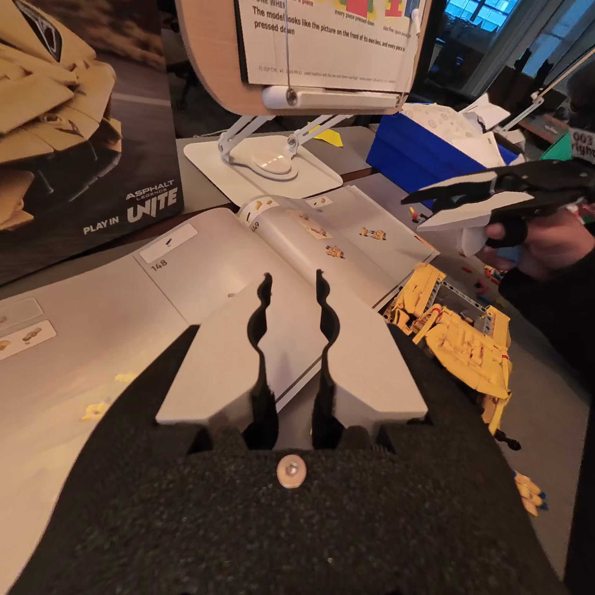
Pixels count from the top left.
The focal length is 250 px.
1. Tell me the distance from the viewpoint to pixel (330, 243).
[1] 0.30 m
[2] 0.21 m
1
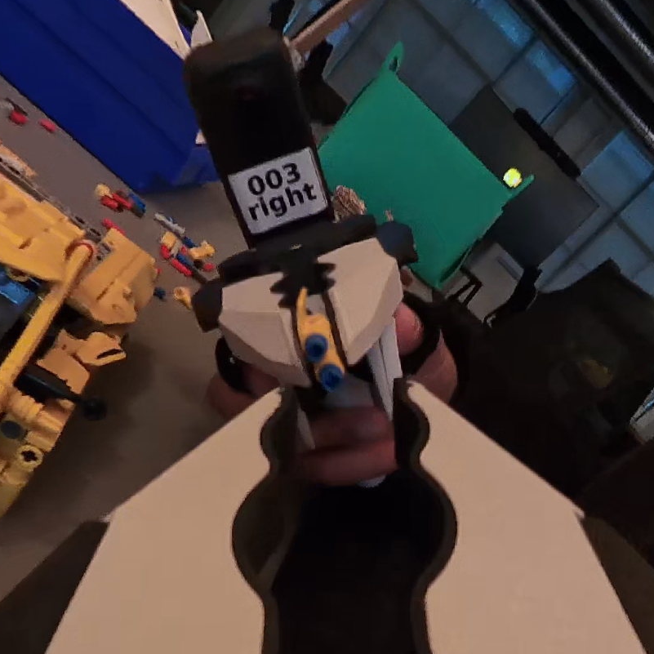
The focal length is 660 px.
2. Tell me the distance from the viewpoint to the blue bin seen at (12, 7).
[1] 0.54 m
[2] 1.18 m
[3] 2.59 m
1
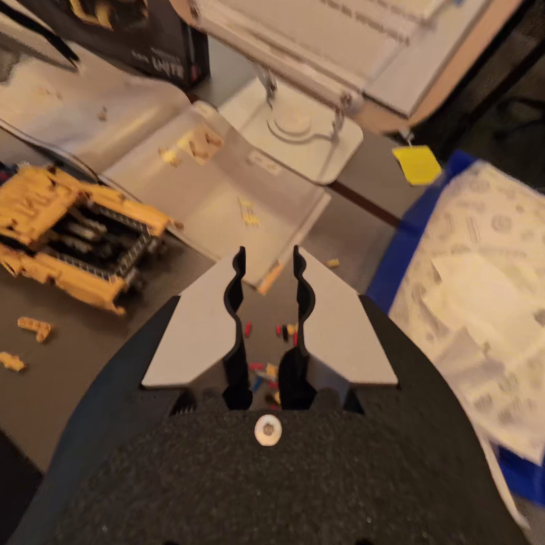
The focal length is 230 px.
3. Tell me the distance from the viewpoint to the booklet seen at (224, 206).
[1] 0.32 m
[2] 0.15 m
1
